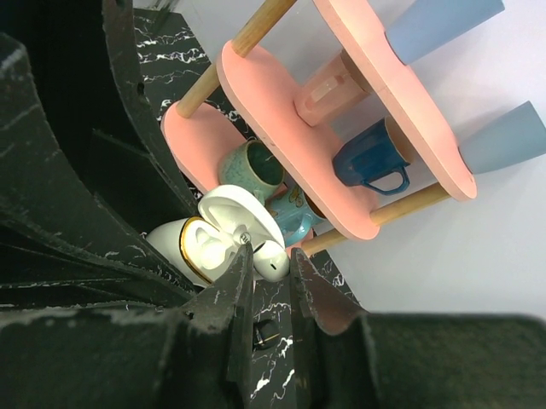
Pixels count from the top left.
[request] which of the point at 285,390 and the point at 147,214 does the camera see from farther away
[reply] point at 285,390
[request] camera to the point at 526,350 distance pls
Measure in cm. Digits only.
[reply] 3.1
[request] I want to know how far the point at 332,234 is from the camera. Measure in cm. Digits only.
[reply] 63.8
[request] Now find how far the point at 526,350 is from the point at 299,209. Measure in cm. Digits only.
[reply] 53.9
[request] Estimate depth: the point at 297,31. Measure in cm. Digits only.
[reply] 64.3
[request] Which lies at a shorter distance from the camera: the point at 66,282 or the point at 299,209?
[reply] point at 66,282
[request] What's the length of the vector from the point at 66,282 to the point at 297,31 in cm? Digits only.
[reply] 65.7
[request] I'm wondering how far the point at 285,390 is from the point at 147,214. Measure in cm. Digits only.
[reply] 52.1
